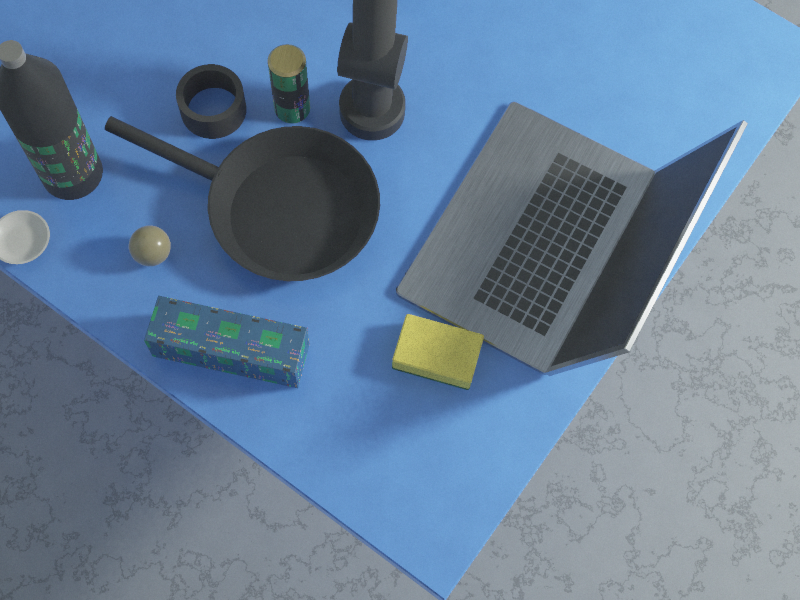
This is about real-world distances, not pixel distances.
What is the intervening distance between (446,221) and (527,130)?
192 millimetres

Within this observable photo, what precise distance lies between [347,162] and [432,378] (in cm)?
34.1

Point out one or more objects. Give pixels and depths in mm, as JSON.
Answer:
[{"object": "pan", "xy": [283, 199], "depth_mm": 1648}]

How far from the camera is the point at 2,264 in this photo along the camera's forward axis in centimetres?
160.5

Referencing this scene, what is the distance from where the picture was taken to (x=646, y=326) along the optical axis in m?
2.287

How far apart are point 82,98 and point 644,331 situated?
1.173 metres

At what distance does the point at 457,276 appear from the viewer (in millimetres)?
1603

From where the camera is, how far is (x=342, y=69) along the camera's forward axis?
1.550 meters

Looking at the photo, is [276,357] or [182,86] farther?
[182,86]

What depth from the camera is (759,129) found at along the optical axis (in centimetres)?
171.5

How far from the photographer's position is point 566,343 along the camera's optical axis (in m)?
1.550

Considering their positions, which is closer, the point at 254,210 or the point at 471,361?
the point at 471,361

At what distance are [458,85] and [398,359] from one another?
17.96 inches

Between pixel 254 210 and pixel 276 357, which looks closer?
pixel 276 357

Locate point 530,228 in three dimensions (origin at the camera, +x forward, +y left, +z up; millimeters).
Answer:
(1632, -185, 101)

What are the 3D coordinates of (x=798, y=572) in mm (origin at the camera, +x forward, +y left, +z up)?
(2119, -733, -501)

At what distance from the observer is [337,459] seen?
1.517 meters

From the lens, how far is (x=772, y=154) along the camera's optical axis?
2436 millimetres
